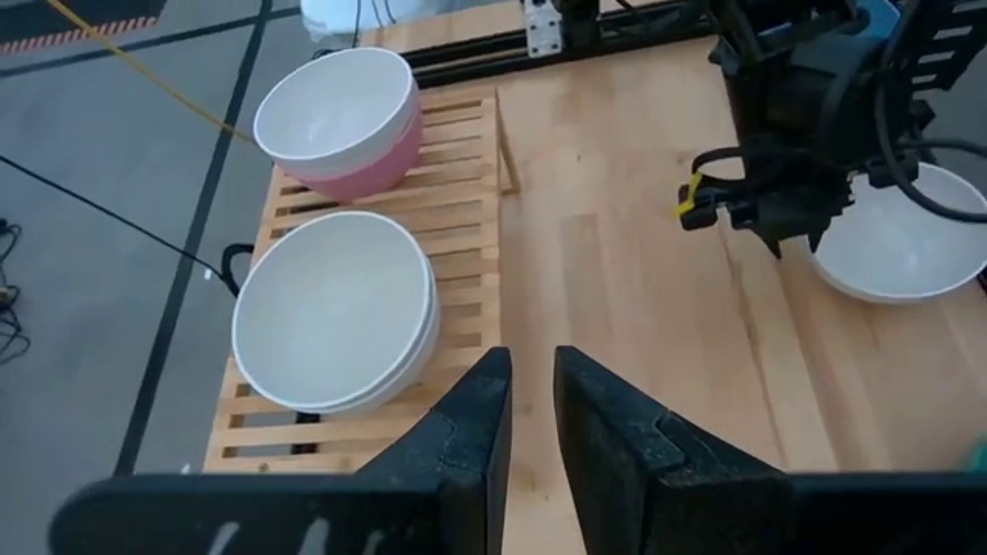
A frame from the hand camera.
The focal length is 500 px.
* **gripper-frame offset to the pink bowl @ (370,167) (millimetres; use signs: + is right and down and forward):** (-119, -3, +337)
